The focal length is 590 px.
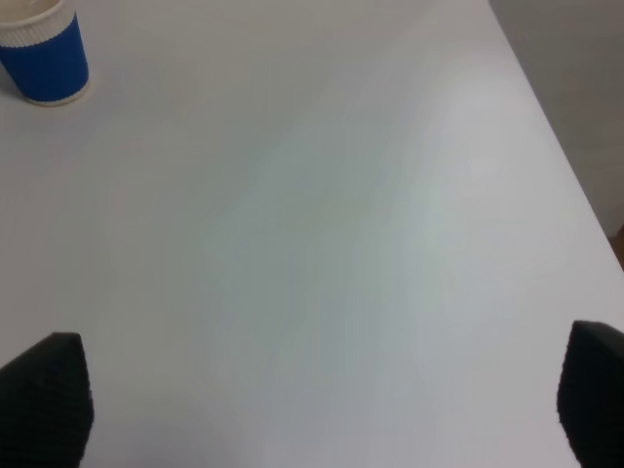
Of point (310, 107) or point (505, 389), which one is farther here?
point (310, 107)

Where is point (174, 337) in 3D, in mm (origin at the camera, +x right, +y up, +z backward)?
(-86, -63, -372)

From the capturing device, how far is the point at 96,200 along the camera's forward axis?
1.452 ft

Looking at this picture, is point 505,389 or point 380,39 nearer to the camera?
point 505,389

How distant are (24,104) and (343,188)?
28.6 centimetres

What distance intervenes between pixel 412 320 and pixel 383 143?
6.56 inches

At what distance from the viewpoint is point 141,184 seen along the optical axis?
0.45 metres

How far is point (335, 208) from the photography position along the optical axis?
441 millimetres

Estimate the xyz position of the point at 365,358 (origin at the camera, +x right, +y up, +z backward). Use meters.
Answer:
(0.034, -0.075, -0.366)

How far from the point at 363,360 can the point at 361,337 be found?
15mm

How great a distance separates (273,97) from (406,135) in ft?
0.40

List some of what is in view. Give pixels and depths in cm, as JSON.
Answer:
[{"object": "blue cup", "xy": [42, 58], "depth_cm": 46.6}]

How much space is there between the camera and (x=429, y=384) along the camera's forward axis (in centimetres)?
35.6

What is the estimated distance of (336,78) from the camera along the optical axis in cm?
53.8

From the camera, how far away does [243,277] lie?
0.40 metres

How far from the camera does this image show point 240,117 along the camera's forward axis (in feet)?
1.65

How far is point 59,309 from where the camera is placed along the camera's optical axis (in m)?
0.38

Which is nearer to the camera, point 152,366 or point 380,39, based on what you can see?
point 152,366
